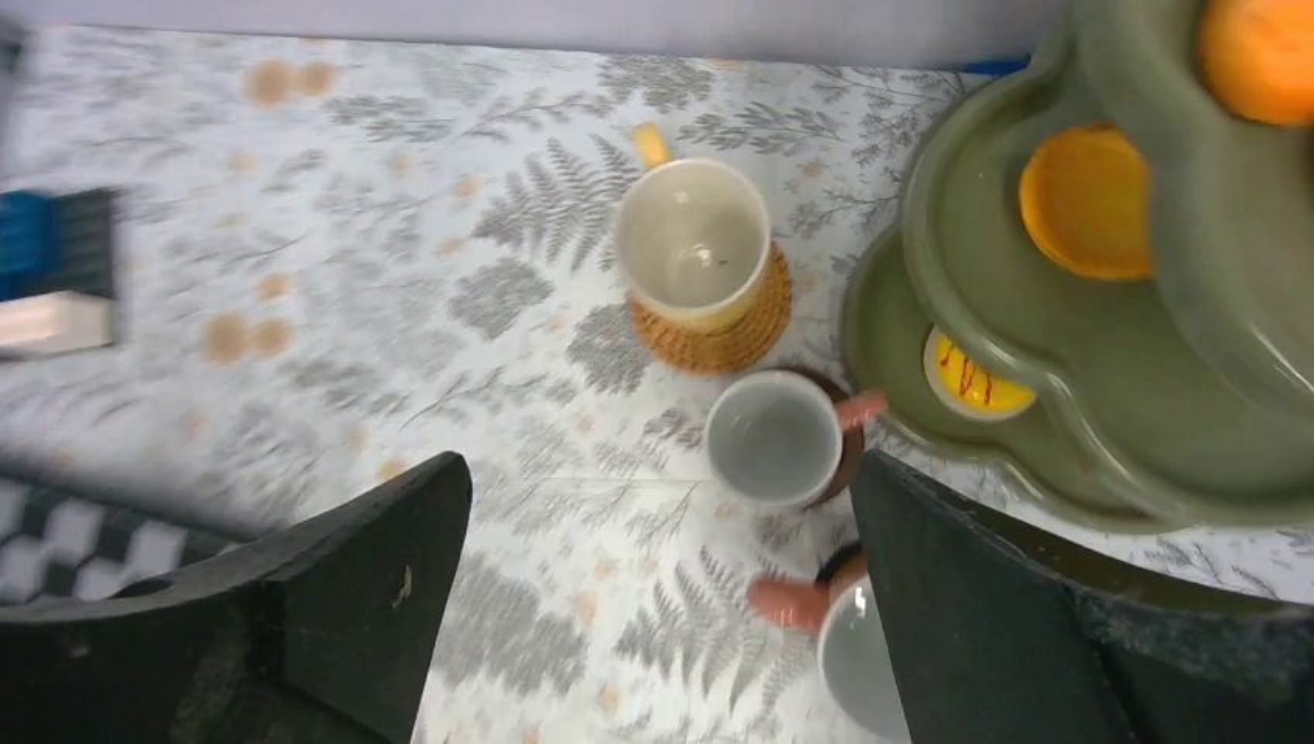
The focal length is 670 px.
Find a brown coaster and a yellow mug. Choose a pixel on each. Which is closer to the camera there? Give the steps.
Brown coaster: pixel (718, 352), depth: about 43.4 cm
Yellow mug: pixel (691, 223), depth: about 37.6 cm
Comparison: 37.6 < 43.4
Closer to the camera: yellow mug
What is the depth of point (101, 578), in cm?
47.7
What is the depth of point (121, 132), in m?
0.54
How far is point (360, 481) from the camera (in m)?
0.47
